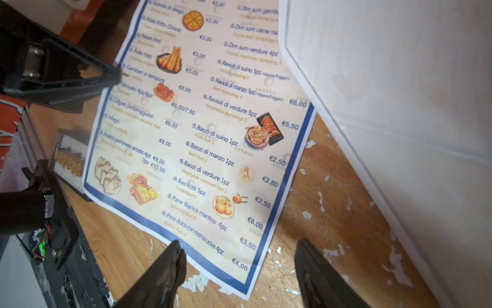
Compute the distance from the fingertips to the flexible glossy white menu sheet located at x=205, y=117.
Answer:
About 11.9 centimeters.
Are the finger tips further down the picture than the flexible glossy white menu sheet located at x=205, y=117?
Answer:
Yes.
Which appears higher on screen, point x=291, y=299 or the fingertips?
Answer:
The fingertips.
